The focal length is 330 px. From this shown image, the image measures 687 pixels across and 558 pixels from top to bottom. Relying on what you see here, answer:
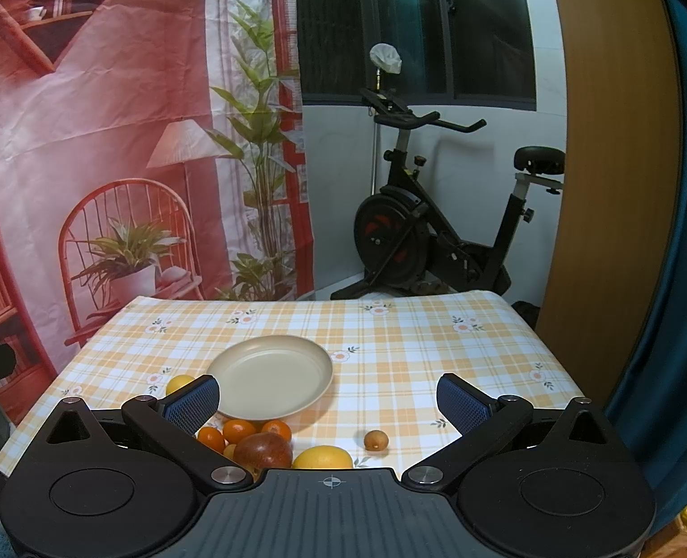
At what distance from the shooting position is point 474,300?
0.69m

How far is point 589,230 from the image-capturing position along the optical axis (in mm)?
663

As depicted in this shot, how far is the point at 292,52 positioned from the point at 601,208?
1.09m

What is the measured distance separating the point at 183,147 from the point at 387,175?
126.1 cm

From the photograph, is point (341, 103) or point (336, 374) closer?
point (336, 374)

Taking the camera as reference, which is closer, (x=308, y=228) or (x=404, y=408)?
(x=404, y=408)

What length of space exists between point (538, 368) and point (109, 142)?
1030mm

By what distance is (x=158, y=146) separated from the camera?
2.439ft

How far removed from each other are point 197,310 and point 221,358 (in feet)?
0.80

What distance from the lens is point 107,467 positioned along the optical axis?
0.05 metres

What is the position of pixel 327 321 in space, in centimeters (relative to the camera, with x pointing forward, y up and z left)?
(64.1, -8.1, 3.1)

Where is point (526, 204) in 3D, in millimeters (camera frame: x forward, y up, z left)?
(1296, 336, -809)

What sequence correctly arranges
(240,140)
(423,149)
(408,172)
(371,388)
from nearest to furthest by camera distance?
(371,388)
(240,140)
(408,172)
(423,149)

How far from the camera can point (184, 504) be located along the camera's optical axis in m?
0.04

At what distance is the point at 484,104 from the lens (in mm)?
1320

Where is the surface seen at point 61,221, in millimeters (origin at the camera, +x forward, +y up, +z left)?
(576, 150, 664)

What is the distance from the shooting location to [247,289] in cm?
112.8

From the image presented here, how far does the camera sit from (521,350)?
51.6cm

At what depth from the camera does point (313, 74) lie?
1591 millimetres

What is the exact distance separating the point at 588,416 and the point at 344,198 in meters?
1.79

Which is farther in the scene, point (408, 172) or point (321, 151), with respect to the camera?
point (321, 151)

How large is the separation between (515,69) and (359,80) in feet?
3.06

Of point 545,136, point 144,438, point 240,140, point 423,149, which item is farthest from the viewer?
point 423,149
